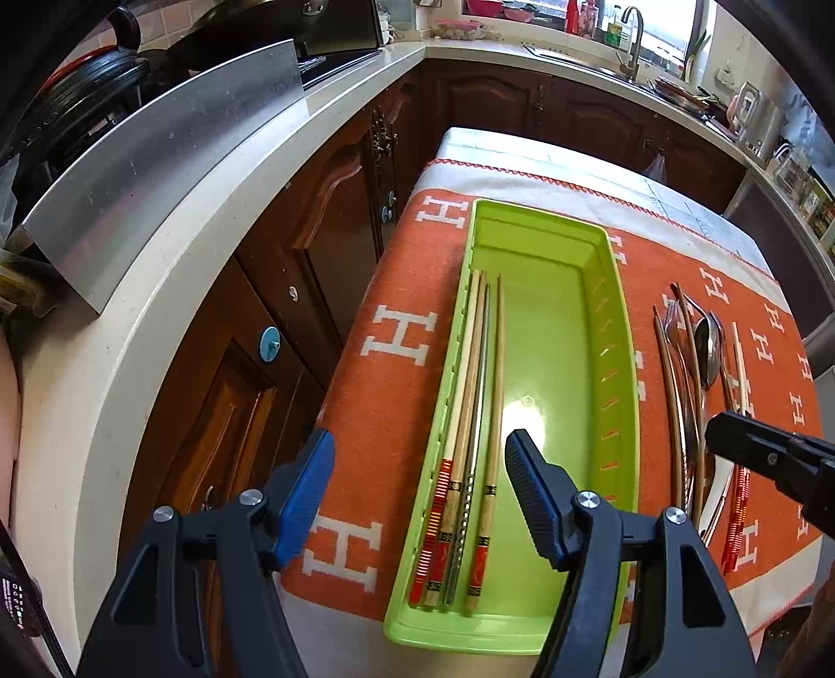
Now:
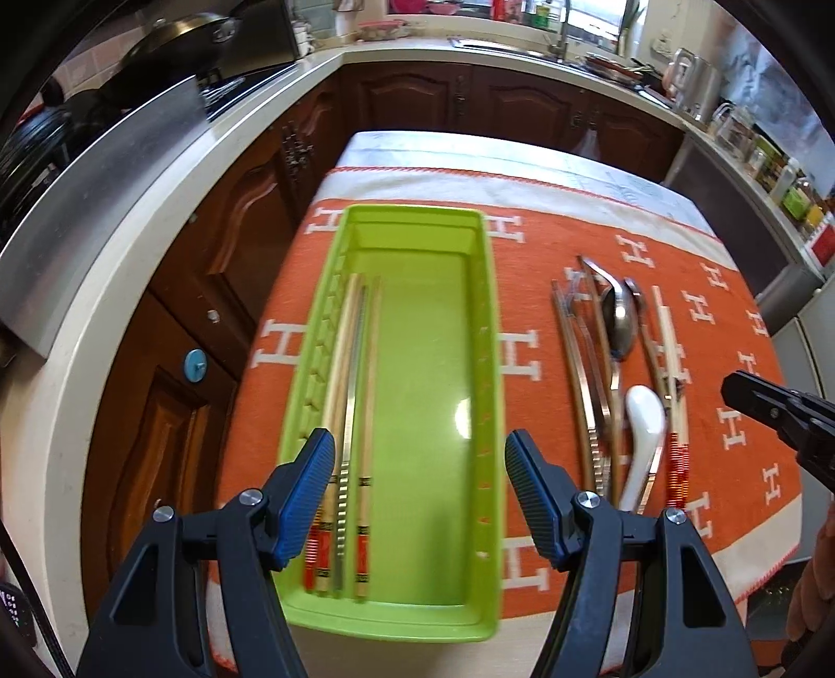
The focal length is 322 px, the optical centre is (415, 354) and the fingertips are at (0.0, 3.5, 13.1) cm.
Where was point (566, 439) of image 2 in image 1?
[664, 459]
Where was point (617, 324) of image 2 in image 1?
[708, 355]
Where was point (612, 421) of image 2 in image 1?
[699, 446]
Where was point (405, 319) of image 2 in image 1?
[529, 325]
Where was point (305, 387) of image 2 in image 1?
[448, 384]
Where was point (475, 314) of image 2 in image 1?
[595, 329]
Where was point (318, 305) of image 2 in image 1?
[459, 297]
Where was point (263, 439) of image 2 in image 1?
[375, 437]
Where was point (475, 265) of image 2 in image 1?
[594, 281]
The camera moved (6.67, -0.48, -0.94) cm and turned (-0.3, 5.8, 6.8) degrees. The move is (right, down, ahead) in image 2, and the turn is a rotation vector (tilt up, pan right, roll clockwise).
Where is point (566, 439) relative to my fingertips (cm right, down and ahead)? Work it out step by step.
Same point in image 1: (664, 459)
Lens distortion: too large to triangulate
Depth by eye ≈ 20.5 cm
Right of the camera ≈ 10.7 cm
Down from the camera ≈ 6.1 cm
From the fingertips = (right, down, depth) - fingertips = (10.7, 6.1, 20.5) - (0.0, 3.5, 13.1) = (10.7, 2.6, 7.4) cm
Is that point where the fingertips would close? no
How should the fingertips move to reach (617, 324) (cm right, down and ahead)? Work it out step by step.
Same point in image 1: (708, 355)
Lens distortion: too large to triangulate
Depth by eye ≈ 23.1 cm
Right of the camera ≈ 16.9 cm
Down from the camera ≈ -2.5 cm
From the fingertips = (right, down, depth) - fingertips = (16.9, -2.5, 23.1) - (0.0, 3.5, 13.1) = (16.9, -6.0, 10.0) cm
Is that point where the fingertips would close? no
